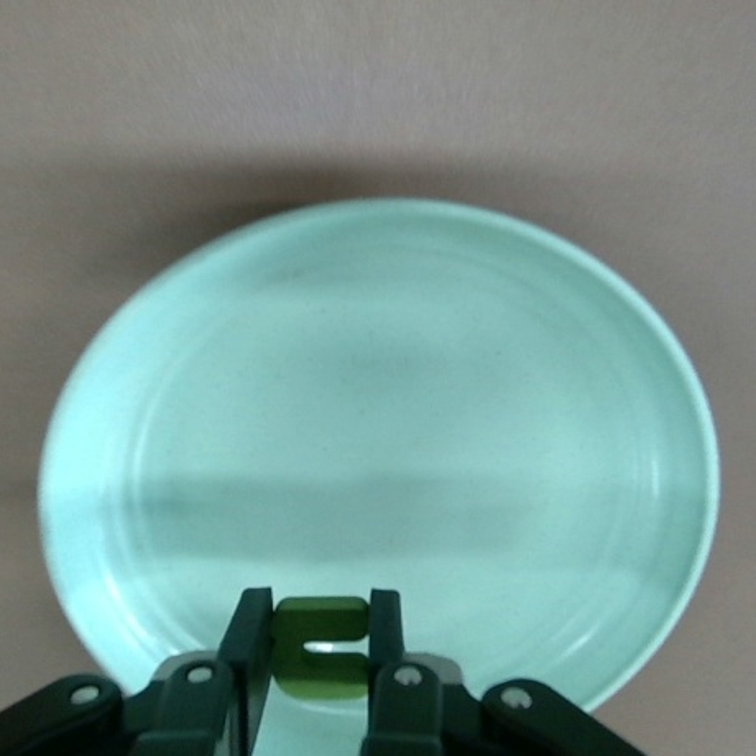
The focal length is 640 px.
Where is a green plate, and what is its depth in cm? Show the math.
Pixel: (414, 398)
Opposite edges: (48, 436), (717, 463)
Span in the image = sqrt((717 - 48)^2 + (463 - 436)^2) = 670 px
Real span ≈ 18.6 cm
Depth = focal length * real span / span in the image = 640 * 18.6 / 670 = 17.8 cm
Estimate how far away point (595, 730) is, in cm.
10.1
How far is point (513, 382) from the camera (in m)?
0.195
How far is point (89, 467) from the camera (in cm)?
18.3
